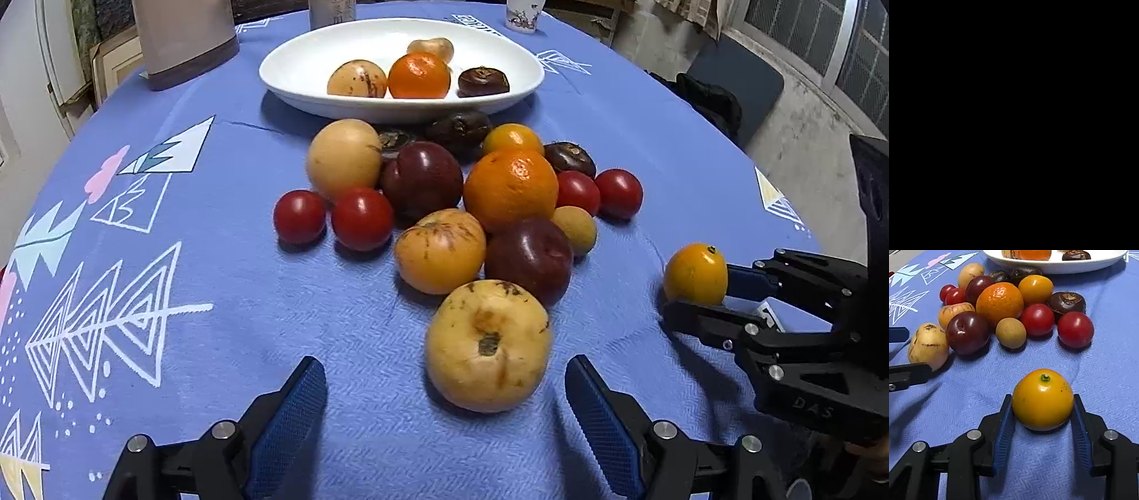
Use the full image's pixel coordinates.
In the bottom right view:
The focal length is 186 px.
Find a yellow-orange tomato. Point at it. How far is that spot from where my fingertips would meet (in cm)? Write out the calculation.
Where the fingertips would meet: pixel (1043, 404), depth: about 12.9 cm
Yellow-orange tomato: pixel (1043, 403), depth: about 9.4 cm
Forward = object depth - fingertip depth = 9.4 - 12.9 = -3.5 cm
Right of the fingertips: about 0.0 cm
Down from the fingertips: about -1.1 cm
Total distance = sqrt(forward^2 + right^2 + down^2) = sqrt((-3.5)^2 + 0.0^2 + (-1.1)^2) = 3.7 cm
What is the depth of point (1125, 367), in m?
0.146
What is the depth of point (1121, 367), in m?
0.147
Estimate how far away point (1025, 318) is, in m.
0.163
